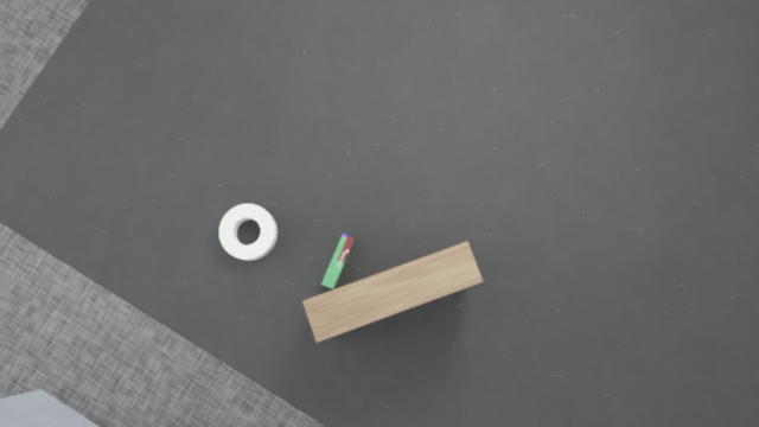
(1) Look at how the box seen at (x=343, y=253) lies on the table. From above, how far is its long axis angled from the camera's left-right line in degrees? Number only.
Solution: 67
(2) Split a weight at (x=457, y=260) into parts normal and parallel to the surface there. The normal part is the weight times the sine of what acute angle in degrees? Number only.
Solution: 90
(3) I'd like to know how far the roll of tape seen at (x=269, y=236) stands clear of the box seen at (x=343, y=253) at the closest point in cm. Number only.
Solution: 7
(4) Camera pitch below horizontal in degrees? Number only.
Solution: 82
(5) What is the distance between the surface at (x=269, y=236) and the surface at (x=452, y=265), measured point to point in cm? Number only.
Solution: 23
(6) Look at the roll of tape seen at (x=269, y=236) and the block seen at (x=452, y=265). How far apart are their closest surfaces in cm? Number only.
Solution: 8
